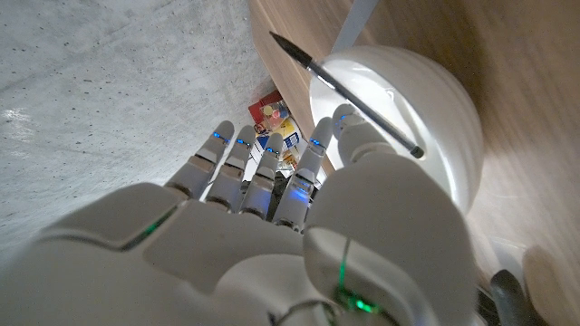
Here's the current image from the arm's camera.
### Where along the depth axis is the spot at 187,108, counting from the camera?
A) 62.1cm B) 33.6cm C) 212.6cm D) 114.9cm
A

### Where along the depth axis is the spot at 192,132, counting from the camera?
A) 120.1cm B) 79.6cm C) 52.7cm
B

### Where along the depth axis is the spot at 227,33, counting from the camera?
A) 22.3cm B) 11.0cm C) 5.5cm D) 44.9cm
D

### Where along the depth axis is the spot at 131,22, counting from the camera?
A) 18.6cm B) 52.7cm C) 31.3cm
C

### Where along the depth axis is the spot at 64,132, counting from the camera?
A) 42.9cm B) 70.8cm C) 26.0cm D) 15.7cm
A

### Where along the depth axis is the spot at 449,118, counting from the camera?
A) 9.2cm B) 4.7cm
A

